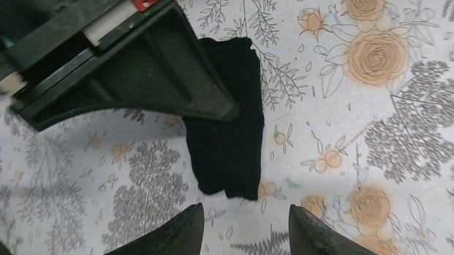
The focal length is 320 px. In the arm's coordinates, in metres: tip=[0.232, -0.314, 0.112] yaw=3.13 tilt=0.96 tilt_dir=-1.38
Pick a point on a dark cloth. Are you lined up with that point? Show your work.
Dark cloth: at (223, 142)
Where the gripper would land if it went straight down: (277, 205)
Error right in the picture ≈ -0.041 m
Error up in the picture ≈ 0.049 m
Picture right, in the arm's axes = (cos(yaw), sin(yaw)) = (cos(3.13), sin(3.13)) = (-1.000, 0.012)
Picture up, in the arm's axes = (-sin(yaw), cos(yaw)) = (-0.012, -1.000)
Move = error right · picture right + error up · picture up = -0.041 · (-1.000, 0.012) + 0.049 · (-0.012, -1.000) = (0.040, -0.049) m
Goal = tip + move = (0.232, -0.314) + (0.040, -0.049) = (0.272, -0.363) m
Length of the move = √(0.040² + (-0.049)²) = 0.063 m
Lined up (within 0.02 m)? 0.063 ≥ 0.02, so no
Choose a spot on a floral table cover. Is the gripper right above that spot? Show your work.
Floral table cover: at (408, 85)
Where the gripper would land if it went straight down: (277, 205)
Error right in the picture ≈ 0.092 m
Error up in the picture ≈ 0.085 m
Picture right, in the arm's axes = (cos(yaw), sin(yaw)) = (cos(3.13), sin(3.13)) = (-1.000, 0.012)
Picture up, in the arm's axes = (-sin(yaw), cos(yaw)) = (-0.012, -1.000)
Move = error right · picture right + error up · picture up = 0.092 · (-1.000, 0.012) + 0.085 · (-0.012, -1.000) = (-0.093, -0.084) m
Goal = tip + move = (0.232, -0.314) + (-0.093, -0.084) = (0.139, -0.398) m
Length of the move = √((-0.093)² + (-0.084)²) = 0.125 m
Lined up (within 0.02 m)? 0.125 ≥ 0.02, so no
